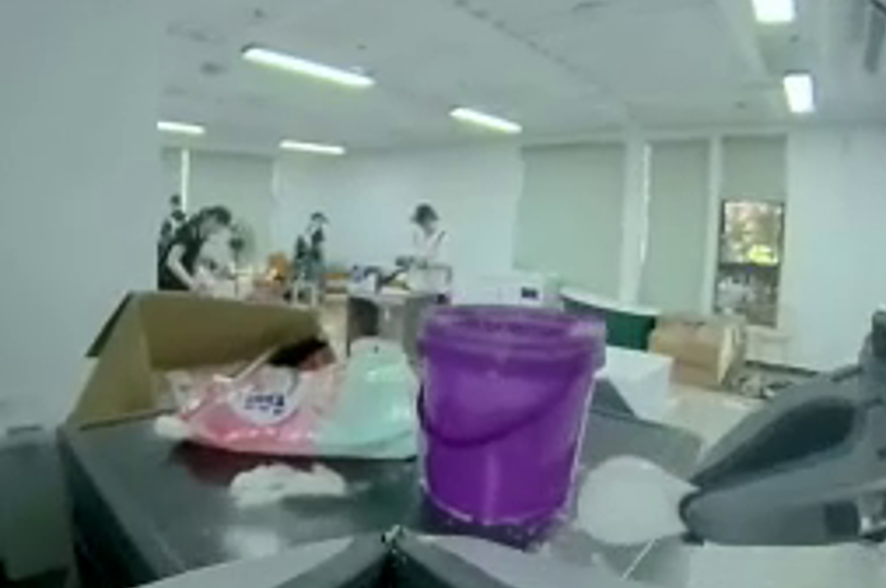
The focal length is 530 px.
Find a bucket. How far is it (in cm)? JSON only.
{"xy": [499, 414], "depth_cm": 40.1}
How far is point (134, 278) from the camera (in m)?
1.526
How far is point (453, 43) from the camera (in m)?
3.866
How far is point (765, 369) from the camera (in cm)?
449.1
